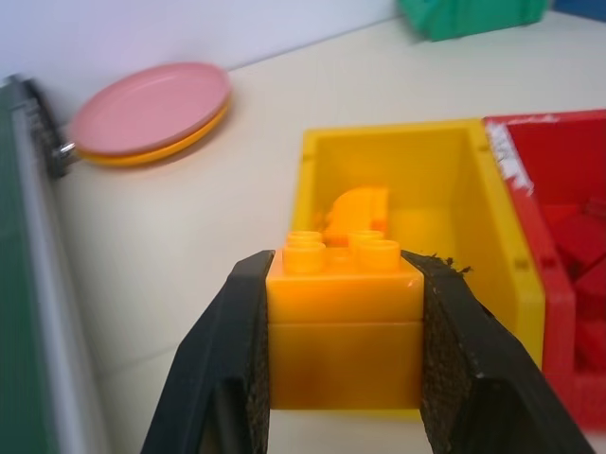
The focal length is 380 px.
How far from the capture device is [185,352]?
6.4cm

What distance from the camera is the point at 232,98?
0.50m

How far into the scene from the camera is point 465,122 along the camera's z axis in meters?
0.25

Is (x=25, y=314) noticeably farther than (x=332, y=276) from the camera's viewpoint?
Yes

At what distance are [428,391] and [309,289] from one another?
30mm

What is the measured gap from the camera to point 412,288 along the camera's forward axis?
74 mm

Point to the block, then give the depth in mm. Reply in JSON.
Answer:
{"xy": [346, 331], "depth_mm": 76}

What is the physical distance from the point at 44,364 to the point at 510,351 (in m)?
0.22

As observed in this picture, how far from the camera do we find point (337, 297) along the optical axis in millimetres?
75

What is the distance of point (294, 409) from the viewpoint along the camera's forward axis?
0.08 metres

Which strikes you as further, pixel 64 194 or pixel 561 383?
pixel 64 194

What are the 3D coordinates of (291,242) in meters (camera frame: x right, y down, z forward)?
(-0.003, 0.003, 0.087)

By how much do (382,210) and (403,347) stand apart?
20.1 cm

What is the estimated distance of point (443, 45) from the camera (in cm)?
51.6

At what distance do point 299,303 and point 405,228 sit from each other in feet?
0.77

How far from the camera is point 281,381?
0.08 metres

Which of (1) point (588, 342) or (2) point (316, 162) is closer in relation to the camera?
(1) point (588, 342)

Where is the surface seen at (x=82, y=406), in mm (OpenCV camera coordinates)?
(-109, 89, 185)
